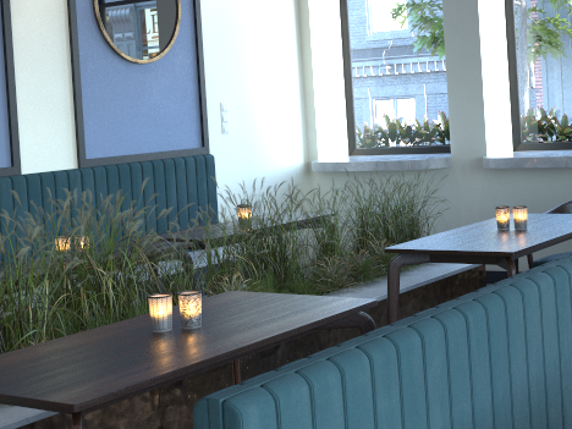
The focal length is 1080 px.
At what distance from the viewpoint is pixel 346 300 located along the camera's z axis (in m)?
4.01

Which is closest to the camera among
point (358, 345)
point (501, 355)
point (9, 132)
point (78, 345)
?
point (358, 345)

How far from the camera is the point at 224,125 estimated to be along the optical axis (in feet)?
27.9

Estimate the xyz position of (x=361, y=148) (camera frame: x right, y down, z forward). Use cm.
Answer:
(67, -59, 964)

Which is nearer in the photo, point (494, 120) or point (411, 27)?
point (494, 120)

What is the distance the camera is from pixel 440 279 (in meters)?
6.13

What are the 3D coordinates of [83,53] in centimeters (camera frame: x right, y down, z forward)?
(-136, -109, 734)

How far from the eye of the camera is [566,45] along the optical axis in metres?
8.35

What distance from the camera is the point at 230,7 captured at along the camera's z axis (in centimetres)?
854

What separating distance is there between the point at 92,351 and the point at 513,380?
1.33 m

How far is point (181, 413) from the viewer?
177 inches

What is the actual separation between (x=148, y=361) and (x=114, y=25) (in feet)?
15.3

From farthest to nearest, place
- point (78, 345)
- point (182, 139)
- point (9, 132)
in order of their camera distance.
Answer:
point (182, 139) > point (9, 132) > point (78, 345)

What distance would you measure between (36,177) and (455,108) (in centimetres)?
333

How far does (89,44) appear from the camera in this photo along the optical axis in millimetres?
7376

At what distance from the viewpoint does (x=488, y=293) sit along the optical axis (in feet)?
9.39

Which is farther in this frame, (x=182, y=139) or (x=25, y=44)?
(x=182, y=139)

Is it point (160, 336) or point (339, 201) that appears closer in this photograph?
point (160, 336)

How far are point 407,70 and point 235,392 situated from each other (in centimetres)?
745

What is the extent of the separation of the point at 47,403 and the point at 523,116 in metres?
6.42

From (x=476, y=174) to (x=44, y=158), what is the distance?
130 inches

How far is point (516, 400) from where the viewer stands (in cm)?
291

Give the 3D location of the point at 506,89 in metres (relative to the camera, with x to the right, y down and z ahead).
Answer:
(1.78, -1.00, 8.63)
